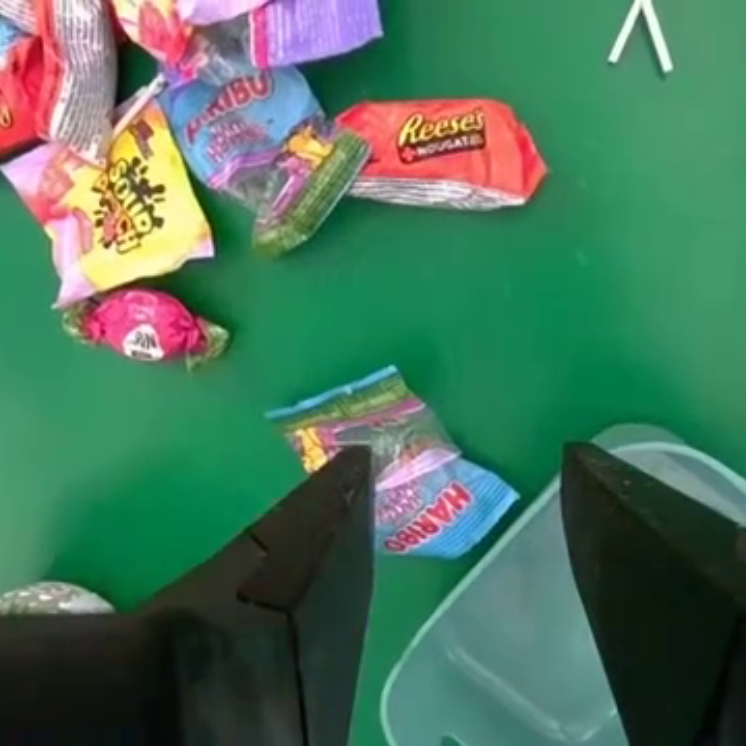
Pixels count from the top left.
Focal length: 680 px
Input: In the wrist view, how should the gripper be shifted to sit in line with the pale teal bin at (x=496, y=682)?
Output: Right 1.2 in; down 6.6 in
Input: depth of the pale teal bin
Output: Approx. 11.2 in
